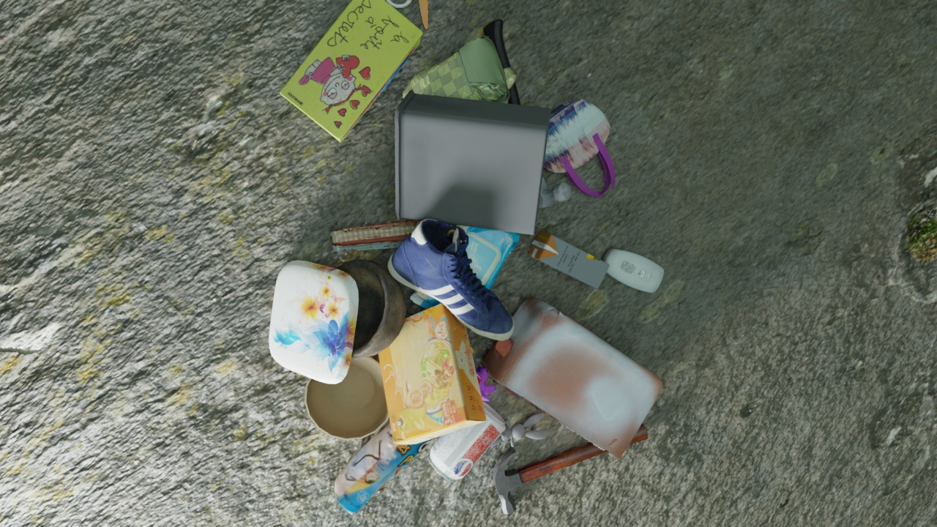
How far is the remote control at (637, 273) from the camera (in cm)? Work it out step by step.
Edges: (603, 258), (661, 282)
Actual span across the view ≈ 11.3 cm
Span in pixels = √((661 − 603)² + (282 − 258)²) = 63 px
Focal length ≈ 670 px
Distance = focal length × actual span / span in pixels = 670 × 11.3 / 63 = 120.2 cm
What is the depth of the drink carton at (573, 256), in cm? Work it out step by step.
Edges: (531, 241), (604, 277)
Actual span across the view ≈ 14.2 cm
Span in pixels = √((604 − 531)² + (277 − 241)²) = 81 px
Distance = focal length × actual span / span in pixels = 670 × 14.2 / 81 = 117.5 cm
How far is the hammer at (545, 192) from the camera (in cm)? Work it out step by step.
Edges: (497, 20), (555, 202)
Actual span across the view ≈ 32.1 cm
Span in pixels = √((555 − 497)² + (202 − 20)²) = 191 px
Distance = focal length × actual span / span in pixels = 670 × 32.1 / 191 = 112.6 cm
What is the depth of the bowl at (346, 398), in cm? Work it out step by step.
Edges: (304, 398), (385, 398)
Actual span across the view ≈ 13.9 cm
Span in pixels = 385 − 304 = 81 px
Distance = focal length × actual span / span in pixels = 670 × 13.9 / 81 = 115.0 cm
